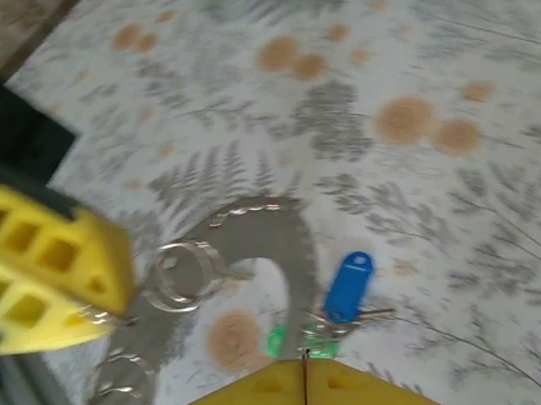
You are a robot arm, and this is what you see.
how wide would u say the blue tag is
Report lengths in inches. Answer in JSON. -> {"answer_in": 0.8}
